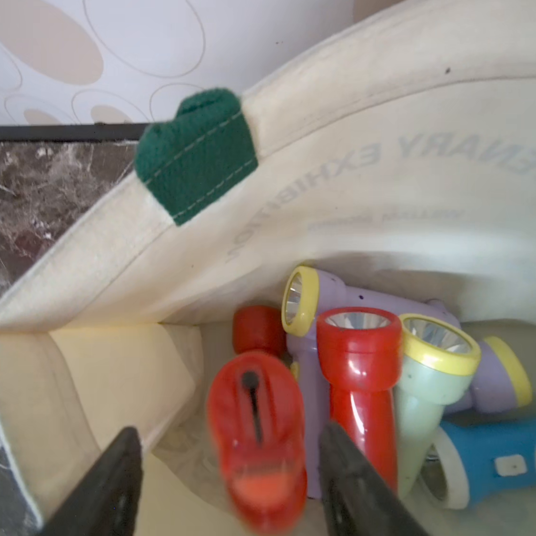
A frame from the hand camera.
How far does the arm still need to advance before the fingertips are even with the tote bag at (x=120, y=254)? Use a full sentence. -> The fingertips would draw even with the tote bag at (x=120, y=254) after a forward move of 1.5 in.
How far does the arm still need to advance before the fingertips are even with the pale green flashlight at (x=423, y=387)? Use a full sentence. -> The fingertips would draw even with the pale green flashlight at (x=423, y=387) after a forward move of 2.7 in.
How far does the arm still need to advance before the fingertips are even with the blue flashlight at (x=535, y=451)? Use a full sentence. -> The fingertips would draw even with the blue flashlight at (x=535, y=451) after a forward move of 2.7 in.
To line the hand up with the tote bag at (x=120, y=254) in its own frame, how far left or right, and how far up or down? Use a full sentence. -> The alignment correction needed for the tote bag at (x=120, y=254) in the gripper's frame is 1.6 in left and 1.5 in up.
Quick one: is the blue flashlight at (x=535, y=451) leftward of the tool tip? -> no
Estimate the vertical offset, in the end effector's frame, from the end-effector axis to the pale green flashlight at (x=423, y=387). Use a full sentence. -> The up/down offset of the pale green flashlight at (x=423, y=387) from the tool axis, in the gripper's frame, is 2.0 in down.
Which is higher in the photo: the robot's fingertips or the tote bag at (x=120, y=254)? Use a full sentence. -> In the photo, the tote bag at (x=120, y=254) appears higher than the robot's fingertips.
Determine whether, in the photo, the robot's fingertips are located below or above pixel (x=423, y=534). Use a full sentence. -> The robot's fingertips appear above pixel (x=423, y=534) in the photo.
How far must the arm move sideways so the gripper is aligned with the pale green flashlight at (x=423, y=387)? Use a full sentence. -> Measured left/right from the fingertips, the pale green flashlight at (x=423, y=387) sits 4.2 in right.
